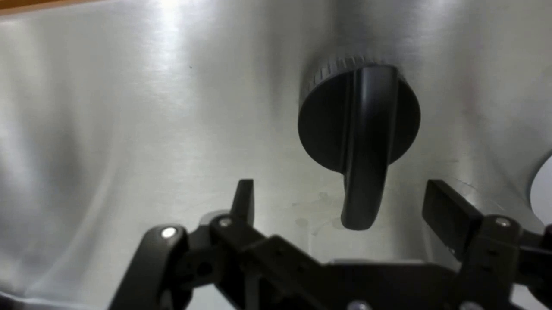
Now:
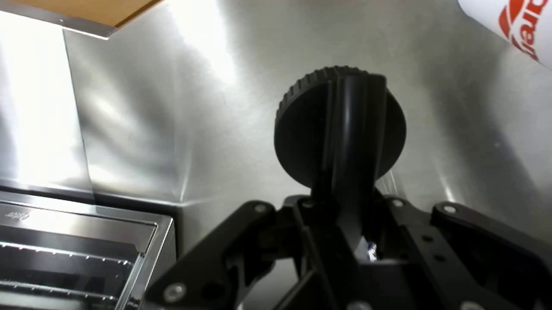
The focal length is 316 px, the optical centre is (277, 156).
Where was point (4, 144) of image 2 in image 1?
out of view
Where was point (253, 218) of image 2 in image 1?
on the gripper
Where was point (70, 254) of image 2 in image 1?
out of view
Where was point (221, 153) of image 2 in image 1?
[110, 255]
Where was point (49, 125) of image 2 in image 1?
out of view
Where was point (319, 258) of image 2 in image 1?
on the gripper
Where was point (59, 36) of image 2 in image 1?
out of view
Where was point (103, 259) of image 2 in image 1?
out of view
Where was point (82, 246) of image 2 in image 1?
out of view
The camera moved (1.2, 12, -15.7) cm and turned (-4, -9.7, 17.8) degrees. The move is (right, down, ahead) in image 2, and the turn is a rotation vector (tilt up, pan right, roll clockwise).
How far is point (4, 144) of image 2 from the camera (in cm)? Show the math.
In image 1: out of view, so can't triangulate
Estimated depth ≈ 52.3 cm
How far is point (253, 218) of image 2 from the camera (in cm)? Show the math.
In image 1: it moves with the camera, so can't triangulate
Estimated depth ≈ 11.6 cm
